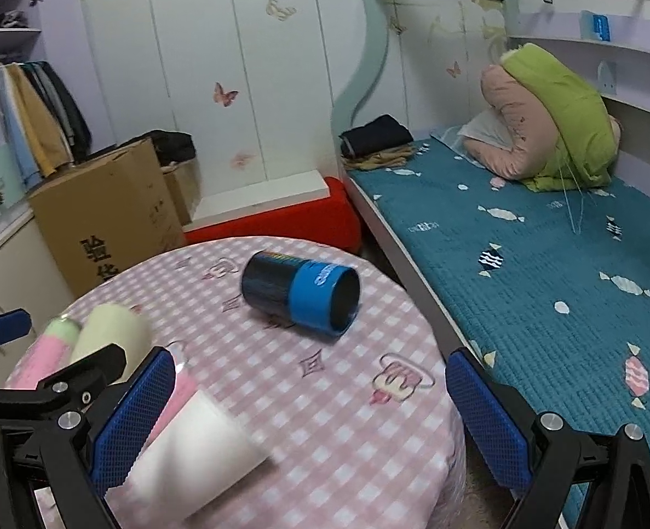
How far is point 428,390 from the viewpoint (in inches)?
10.07

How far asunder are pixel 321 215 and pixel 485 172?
29.69 inches

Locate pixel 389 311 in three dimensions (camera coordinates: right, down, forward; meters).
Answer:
(0.067, 0.048, 0.344)

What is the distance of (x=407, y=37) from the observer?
141.5cm

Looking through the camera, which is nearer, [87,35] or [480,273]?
[480,273]

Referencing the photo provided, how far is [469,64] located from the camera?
1.523 meters

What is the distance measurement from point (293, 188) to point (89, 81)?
3.930 ft

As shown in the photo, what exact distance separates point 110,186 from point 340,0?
1.348 meters

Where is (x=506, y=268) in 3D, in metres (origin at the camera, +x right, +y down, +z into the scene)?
(0.472, 0.012, 0.788)

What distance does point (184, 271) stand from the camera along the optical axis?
476 millimetres

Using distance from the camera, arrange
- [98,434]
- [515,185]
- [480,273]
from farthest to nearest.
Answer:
[515,185]
[480,273]
[98,434]

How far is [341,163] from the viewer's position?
162.9cm

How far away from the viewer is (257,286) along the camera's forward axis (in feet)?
1.083

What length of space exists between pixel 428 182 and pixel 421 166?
0.199 metres

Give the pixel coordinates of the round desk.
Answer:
[352, 448]

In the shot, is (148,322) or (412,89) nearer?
(148,322)

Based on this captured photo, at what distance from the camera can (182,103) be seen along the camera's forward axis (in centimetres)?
142.0

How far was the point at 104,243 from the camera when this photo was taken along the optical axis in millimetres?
988

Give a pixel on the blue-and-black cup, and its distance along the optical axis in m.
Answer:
[300,294], 0.306 m
